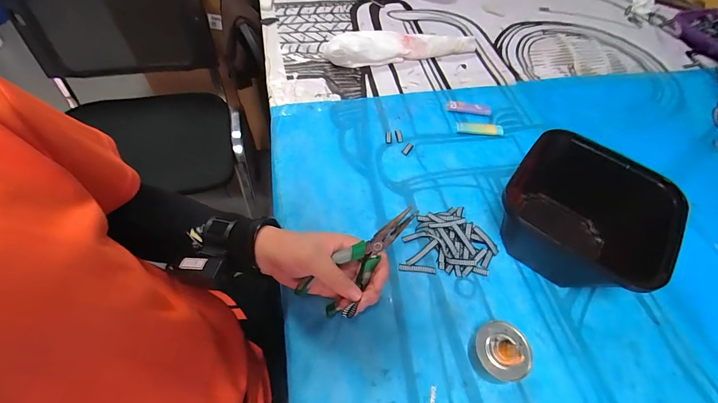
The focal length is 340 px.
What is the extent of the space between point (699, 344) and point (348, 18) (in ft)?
2.920

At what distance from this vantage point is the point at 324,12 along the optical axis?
843mm

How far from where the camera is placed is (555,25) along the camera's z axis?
0.859m

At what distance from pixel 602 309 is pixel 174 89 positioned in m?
1.292

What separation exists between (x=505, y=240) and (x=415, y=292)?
0.142 meters

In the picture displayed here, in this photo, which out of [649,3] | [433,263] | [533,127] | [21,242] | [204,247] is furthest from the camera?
[649,3]

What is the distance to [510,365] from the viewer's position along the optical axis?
1.159ft

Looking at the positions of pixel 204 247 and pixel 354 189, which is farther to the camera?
pixel 354 189

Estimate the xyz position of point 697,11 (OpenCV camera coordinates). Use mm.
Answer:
(877, -491, 884)

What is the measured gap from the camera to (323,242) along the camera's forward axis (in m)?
0.381

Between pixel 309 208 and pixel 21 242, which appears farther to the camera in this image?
pixel 309 208

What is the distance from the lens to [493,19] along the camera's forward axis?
899mm

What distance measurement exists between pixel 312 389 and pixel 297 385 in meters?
0.017

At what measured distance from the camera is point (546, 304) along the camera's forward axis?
0.432 meters

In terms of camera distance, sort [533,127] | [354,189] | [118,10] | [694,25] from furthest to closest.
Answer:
[118,10] → [694,25] → [533,127] → [354,189]

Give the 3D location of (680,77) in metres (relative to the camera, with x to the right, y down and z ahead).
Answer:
(0.727, -0.280, 0.771)

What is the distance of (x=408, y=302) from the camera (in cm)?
42.1

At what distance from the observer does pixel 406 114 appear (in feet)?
2.052

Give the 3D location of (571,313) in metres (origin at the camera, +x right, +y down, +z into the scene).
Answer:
(0.266, 0.141, 0.427)

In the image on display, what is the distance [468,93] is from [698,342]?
508mm

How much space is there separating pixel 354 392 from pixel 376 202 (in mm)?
250

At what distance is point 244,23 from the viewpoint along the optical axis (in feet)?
2.493

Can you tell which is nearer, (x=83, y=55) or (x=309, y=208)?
(x=309, y=208)
